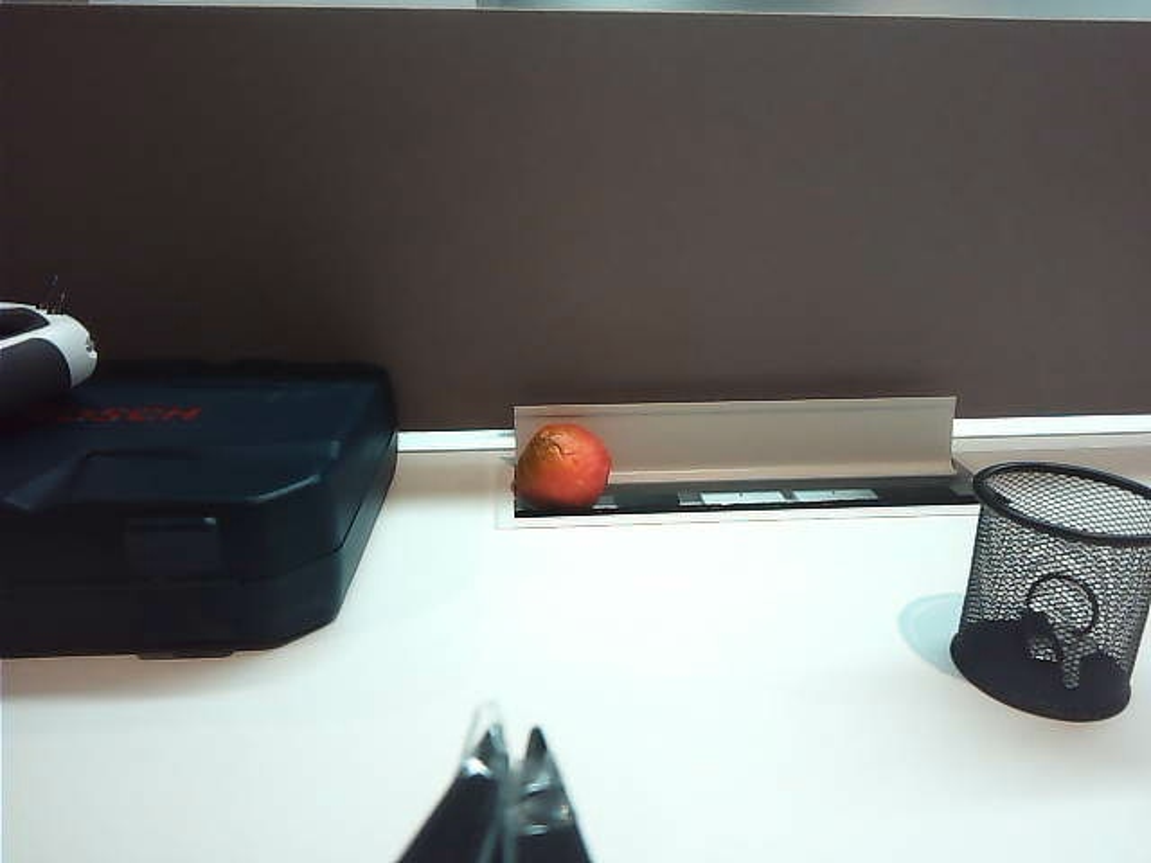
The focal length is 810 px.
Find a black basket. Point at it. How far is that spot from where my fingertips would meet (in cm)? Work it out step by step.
Where the fingertips would meet: at (510, 760), depth: about 9.5 cm
Black basket: at (1056, 601), depth: about 37.7 cm
Forward = object depth - fingertip depth = 37.7 - 9.5 = 28.2 cm
Right of the fingertips: about 22.3 cm
Down from the fingertips: about 3.9 cm
Total distance = sqrt(forward^2 + right^2 + down^2) = sqrt(28.2^2 + 22.3^2 + 3.9^2) = 36.2 cm
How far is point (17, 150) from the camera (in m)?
0.589
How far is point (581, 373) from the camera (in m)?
0.687
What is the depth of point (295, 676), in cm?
42.2
